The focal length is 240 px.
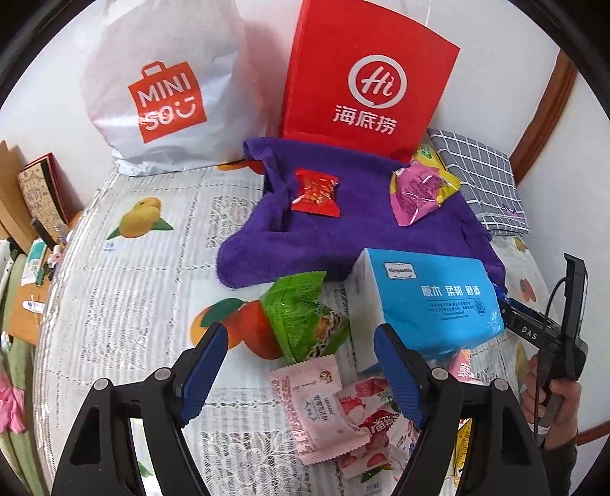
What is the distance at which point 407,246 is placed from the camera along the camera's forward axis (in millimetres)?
270

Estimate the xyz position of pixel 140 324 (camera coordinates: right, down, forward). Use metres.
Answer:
(-0.139, 0.051, 0.164)

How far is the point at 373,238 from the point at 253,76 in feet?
0.851

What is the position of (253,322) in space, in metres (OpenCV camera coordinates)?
(-0.039, 0.047, 0.188)

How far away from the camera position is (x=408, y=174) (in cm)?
28.1

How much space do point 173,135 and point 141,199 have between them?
0.091m

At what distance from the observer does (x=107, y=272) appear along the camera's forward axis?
0.182 meters

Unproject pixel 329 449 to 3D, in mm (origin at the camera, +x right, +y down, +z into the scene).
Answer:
(20, 126, 123)

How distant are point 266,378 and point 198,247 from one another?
14.1 centimetres

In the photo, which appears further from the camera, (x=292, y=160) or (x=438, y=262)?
(x=292, y=160)

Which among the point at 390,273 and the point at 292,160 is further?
the point at 292,160

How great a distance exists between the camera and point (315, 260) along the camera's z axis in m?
0.198

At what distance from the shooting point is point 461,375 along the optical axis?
143 mm

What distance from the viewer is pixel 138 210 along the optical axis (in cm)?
23.2

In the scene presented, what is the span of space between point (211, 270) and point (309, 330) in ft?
0.360

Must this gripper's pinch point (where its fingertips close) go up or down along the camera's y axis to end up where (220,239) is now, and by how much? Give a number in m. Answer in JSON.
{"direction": "up", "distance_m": 0.061}

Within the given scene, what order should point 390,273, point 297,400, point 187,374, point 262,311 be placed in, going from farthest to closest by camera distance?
point 262,311, point 390,273, point 297,400, point 187,374

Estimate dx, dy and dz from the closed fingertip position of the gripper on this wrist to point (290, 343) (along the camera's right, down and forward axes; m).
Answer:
(-0.007, 0.020, 0.028)

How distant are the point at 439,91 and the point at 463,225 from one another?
0.722ft

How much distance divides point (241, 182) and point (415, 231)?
240 mm

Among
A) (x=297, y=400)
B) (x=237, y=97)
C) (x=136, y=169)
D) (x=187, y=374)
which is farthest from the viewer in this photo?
(x=136, y=169)

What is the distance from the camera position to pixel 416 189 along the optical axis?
0.278m

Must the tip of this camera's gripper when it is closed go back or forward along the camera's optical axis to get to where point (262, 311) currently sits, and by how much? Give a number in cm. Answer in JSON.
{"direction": "forward", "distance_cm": 6.4}

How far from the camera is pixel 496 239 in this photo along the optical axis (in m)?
0.351

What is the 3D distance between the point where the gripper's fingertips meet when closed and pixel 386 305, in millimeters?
64

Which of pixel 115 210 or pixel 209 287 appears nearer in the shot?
pixel 209 287

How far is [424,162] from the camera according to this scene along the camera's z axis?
1.178ft
